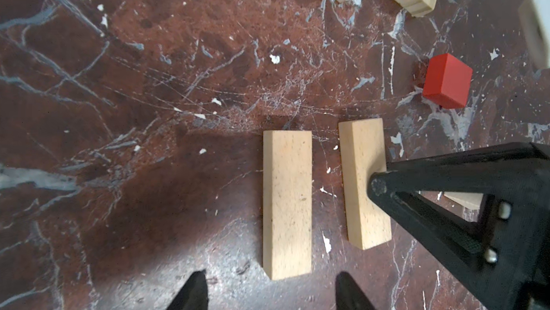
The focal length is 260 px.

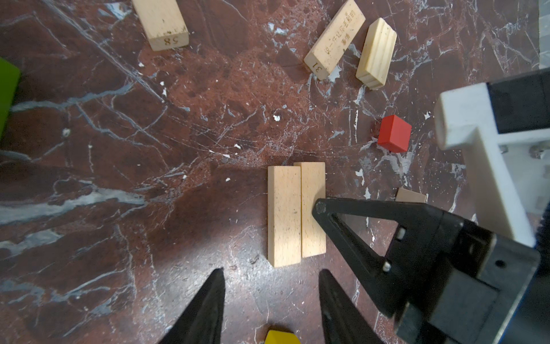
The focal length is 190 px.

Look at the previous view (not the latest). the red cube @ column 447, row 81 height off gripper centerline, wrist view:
36 mm up
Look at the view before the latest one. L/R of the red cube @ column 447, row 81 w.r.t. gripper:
right
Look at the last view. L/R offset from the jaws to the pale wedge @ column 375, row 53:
108 mm right
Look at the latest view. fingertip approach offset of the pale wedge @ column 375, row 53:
165 mm
